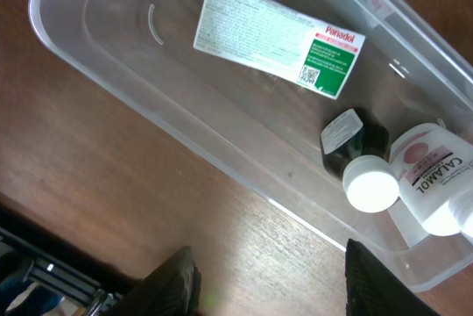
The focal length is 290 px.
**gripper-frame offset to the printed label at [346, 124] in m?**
right by 0.069 m, up by 0.001 m, forward by 0.144 m

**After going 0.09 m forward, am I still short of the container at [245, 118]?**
yes

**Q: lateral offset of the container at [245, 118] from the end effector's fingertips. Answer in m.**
left by 0.013 m

